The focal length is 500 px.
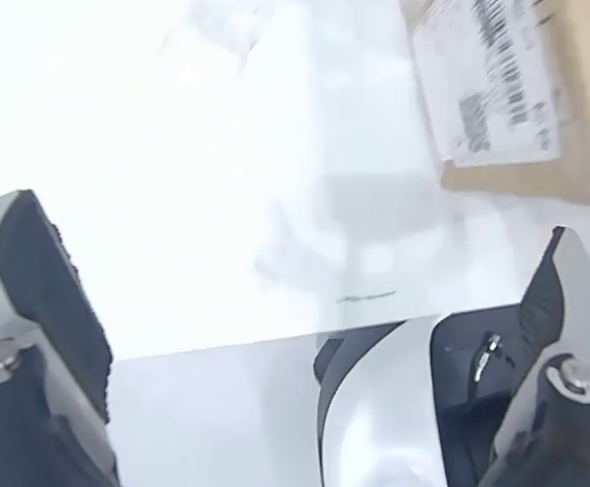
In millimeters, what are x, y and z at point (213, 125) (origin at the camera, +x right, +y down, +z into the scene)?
(-49, -70, 294)

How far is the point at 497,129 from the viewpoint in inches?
7.87

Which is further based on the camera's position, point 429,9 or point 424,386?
point 424,386

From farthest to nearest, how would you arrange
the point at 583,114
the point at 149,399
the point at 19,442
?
the point at 149,399, the point at 583,114, the point at 19,442

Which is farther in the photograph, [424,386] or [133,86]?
[424,386]

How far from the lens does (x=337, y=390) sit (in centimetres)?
67.5

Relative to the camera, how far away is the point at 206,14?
0.284 metres

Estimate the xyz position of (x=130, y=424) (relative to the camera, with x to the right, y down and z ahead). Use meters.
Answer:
(-0.313, 0.345, 0.969)

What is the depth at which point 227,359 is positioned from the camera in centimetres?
94.6

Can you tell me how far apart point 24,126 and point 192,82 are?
105 mm

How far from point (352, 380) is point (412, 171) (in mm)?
424

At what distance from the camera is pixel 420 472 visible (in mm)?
630

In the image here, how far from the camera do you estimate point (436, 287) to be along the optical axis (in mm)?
312

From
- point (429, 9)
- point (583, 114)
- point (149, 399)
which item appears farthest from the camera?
point (149, 399)

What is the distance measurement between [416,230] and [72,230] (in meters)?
0.210

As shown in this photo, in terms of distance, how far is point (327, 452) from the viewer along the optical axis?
0.661 m

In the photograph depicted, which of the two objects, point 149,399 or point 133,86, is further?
point 149,399

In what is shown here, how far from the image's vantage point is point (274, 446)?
963 mm

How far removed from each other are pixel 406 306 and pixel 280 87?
0.154 metres

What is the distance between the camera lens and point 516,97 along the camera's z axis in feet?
0.581

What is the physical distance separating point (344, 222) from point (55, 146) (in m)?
0.180

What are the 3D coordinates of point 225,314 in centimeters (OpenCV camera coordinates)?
(-4.3, 4.3, 31.1)

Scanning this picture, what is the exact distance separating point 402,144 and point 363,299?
98mm
